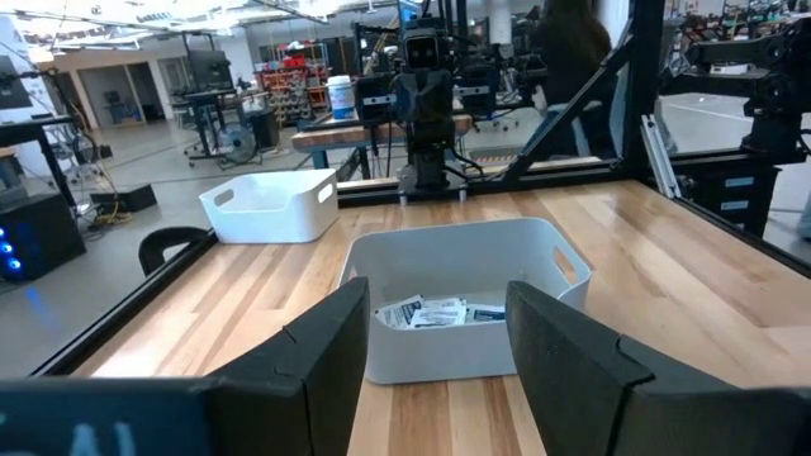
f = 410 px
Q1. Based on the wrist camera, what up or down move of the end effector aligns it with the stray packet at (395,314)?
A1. Down: 16.5 cm

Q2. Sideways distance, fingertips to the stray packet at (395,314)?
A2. Left: 2.4 cm

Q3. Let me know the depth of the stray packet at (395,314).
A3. 41.5 cm

